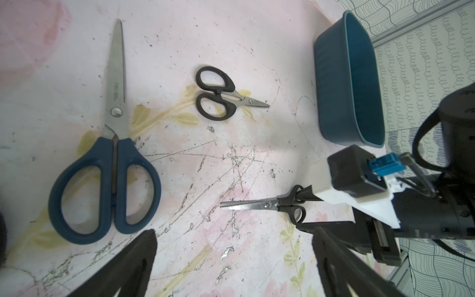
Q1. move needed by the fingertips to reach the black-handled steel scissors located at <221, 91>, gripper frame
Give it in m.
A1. left: 0.015, up: 0.051 and forward: 0.144

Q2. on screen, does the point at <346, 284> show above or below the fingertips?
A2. below

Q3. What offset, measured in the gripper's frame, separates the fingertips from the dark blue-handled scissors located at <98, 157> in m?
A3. left: 0.100, up: 0.025 and forward: 0.043

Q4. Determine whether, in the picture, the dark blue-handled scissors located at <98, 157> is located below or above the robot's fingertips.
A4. above

